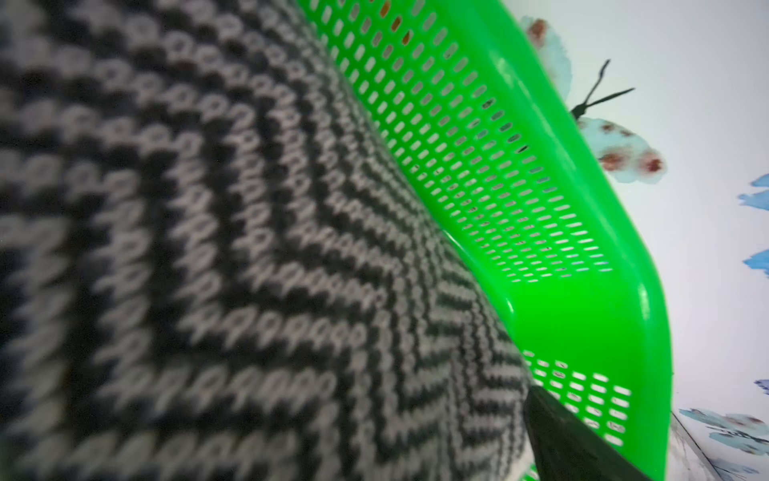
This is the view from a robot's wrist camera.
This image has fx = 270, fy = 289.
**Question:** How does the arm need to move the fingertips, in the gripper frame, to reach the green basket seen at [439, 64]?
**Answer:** 21 mm right; 100 mm up; 69 mm forward

